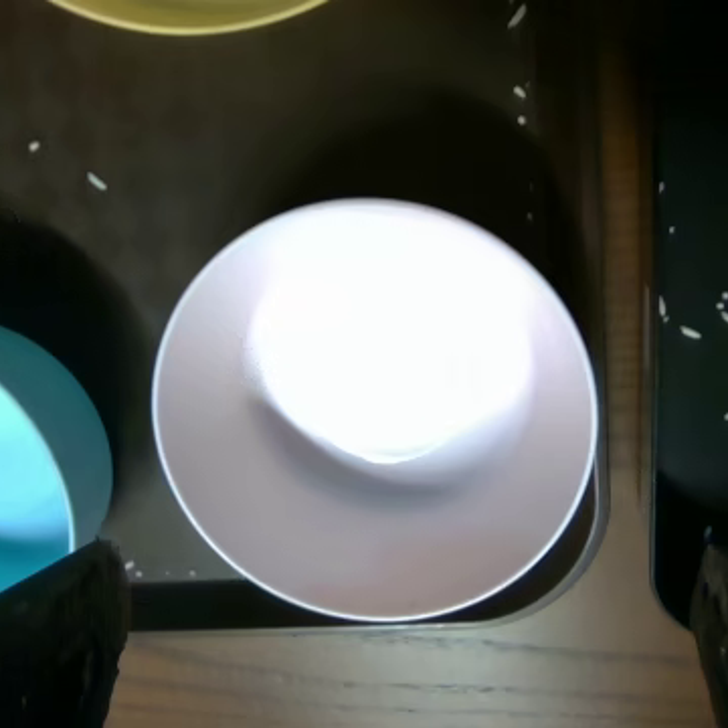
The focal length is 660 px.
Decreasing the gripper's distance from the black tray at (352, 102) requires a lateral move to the left.
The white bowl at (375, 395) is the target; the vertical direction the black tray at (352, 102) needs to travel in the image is down.
